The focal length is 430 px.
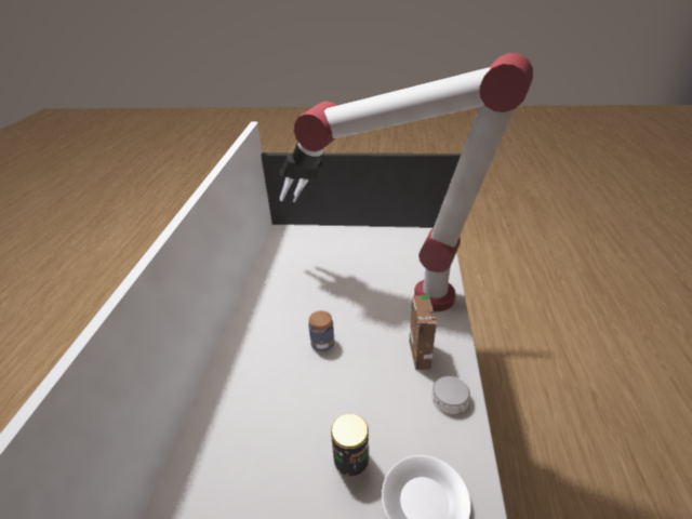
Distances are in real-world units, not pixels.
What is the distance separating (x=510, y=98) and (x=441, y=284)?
533 millimetres

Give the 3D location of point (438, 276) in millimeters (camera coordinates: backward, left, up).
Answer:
(-1186, -256, -46)

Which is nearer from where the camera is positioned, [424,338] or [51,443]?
[51,443]

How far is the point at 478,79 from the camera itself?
34.13 inches

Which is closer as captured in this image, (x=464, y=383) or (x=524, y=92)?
(x=524, y=92)

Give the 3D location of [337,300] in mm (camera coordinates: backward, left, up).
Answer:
(-1293, 25, -123)

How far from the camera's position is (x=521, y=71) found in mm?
812

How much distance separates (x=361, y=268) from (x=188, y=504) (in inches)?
32.09

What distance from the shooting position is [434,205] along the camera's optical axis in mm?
1540

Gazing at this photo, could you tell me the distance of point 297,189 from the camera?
1.26 metres

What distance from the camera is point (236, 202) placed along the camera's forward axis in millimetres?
1265

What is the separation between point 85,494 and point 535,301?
2.14m

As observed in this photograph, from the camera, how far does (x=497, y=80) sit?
2.745 ft

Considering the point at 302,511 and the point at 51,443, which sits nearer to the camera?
the point at 51,443

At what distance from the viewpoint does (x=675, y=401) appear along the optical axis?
1.75 meters

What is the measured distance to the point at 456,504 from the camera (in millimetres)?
805

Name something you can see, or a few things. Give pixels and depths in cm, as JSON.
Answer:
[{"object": "box", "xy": [422, 332], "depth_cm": 99.2}, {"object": "jar", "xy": [321, 331], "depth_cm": 108.4}, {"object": "can", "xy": [350, 444], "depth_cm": 80.2}]

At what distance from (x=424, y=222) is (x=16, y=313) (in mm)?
2261
